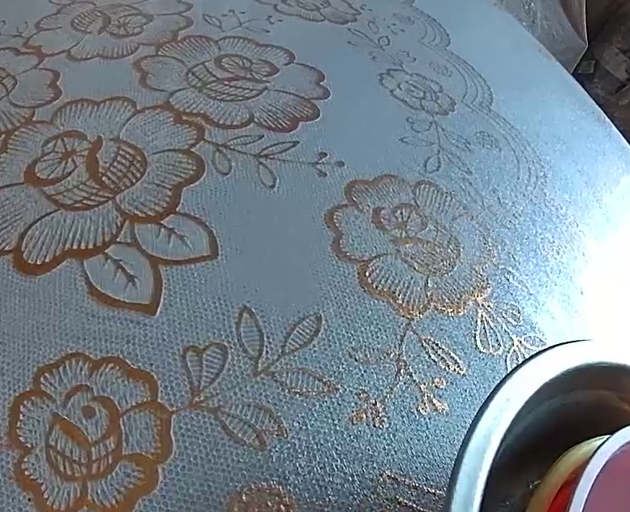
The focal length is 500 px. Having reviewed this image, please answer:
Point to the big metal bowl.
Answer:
(622, 368)

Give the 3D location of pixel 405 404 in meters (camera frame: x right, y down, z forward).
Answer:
(0.033, 0.055, 0.177)

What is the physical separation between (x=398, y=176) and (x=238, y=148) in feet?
0.28

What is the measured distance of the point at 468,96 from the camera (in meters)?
0.36

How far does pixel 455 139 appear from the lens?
0.31 metres

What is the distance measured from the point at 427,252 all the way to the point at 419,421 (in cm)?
8.8

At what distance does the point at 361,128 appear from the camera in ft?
0.93

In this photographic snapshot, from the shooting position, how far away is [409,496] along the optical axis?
0.506 feet

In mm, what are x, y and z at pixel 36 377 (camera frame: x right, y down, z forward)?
(-97, 32, 148)

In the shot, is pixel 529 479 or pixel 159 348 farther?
pixel 159 348

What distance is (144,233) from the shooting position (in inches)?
7.71

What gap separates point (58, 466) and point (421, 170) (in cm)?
22.6

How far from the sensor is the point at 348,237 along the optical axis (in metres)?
0.22

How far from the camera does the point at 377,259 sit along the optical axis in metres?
0.22

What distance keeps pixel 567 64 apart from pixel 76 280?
6.841ft

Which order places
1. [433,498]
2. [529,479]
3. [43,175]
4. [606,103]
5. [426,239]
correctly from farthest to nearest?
1. [606,103]
2. [426,239]
3. [43,175]
4. [433,498]
5. [529,479]

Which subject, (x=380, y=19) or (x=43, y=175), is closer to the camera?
(x=43, y=175)

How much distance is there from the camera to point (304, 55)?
0.32 m
